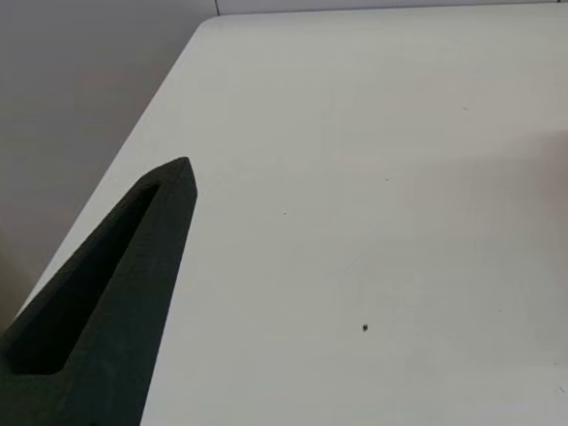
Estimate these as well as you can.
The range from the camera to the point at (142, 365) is 9.7 cm.
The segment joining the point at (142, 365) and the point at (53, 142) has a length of 88.4 cm.
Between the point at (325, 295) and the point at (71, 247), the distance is 18.6 cm.
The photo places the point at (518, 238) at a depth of 40.0 cm.
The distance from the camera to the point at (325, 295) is 39.1 cm.
